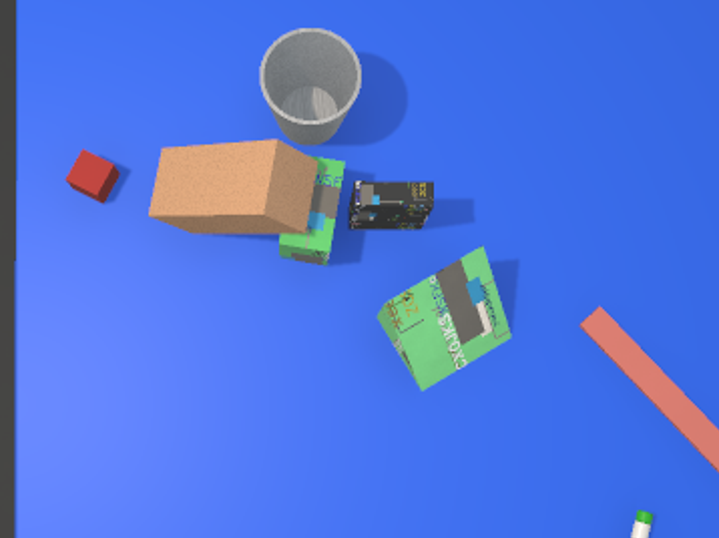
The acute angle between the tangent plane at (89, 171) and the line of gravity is 90°.
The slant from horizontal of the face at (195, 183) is 38°.
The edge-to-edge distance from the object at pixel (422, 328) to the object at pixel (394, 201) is 4.0 cm.
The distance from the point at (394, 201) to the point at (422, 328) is 9.4 cm.
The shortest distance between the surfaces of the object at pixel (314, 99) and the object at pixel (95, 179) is 12.5 cm.
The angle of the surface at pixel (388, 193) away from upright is 90°.
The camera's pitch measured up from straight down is 11°.
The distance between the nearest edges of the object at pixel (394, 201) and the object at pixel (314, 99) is 4.5 cm.
